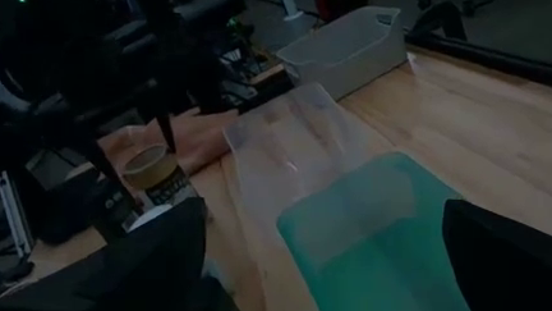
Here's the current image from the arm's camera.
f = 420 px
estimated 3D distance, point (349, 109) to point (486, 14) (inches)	111
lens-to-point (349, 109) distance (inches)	25
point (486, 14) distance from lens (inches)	113
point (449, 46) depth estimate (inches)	25
